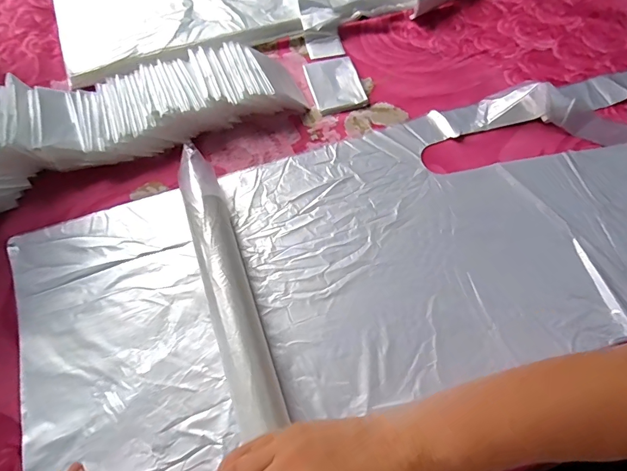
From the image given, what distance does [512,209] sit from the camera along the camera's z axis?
43.7cm

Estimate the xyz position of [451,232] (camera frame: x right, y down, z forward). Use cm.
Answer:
(14.7, -0.3, 42.8)

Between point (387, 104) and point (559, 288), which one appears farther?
point (387, 104)

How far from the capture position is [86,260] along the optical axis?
0.413 m

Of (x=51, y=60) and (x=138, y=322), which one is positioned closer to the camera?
(x=138, y=322)

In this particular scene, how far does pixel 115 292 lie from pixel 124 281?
13 millimetres

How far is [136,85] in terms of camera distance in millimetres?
464

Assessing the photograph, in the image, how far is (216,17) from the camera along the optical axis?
1.813 feet

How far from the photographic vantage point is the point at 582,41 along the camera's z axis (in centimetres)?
54.7

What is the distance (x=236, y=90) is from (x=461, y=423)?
0.397 metres

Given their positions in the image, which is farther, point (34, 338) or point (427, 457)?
point (34, 338)

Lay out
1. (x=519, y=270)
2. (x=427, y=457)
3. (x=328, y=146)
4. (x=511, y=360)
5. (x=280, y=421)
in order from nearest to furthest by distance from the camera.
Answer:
1. (x=427, y=457)
2. (x=280, y=421)
3. (x=511, y=360)
4. (x=519, y=270)
5. (x=328, y=146)

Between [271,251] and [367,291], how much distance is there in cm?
10.6

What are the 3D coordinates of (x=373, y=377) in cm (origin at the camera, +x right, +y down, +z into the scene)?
(5.4, 12.7, 36.2)

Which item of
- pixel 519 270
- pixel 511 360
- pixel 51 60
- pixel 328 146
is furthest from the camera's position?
pixel 51 60

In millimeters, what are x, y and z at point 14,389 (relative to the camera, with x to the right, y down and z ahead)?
(-265, 136, 359)

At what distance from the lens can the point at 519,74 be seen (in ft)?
1.719

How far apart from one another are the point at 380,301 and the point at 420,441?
16.4 cm

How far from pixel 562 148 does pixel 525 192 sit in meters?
0.087

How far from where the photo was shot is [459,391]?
0.260 metres

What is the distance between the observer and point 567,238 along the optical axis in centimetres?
41.9

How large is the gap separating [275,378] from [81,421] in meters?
0.170

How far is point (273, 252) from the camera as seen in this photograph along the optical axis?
41.7 centimetres
